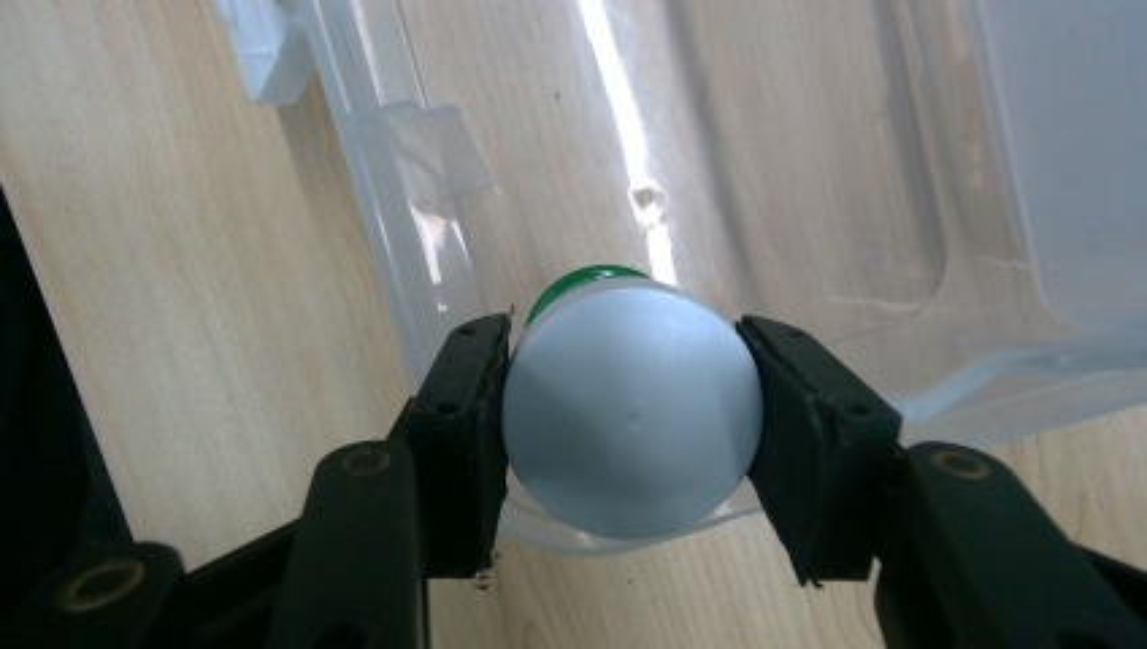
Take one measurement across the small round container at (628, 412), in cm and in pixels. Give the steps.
Real size ≈ 3.9 cm
Edge pixels: (504, 408), (761, 408)
Apparent size = 761 - 504 = 257 px
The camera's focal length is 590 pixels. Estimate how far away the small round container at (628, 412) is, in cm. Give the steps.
Depth = focal length · real size / apparent size = 590 · 3.9 / 257 = 9.0 cm
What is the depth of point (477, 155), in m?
0.213
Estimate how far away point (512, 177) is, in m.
0.214
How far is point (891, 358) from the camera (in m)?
0.225
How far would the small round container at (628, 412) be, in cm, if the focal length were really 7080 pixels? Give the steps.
Depth = focal length · real size / apparent size = 7080 · 3.9 / 257 = 107.4 cm
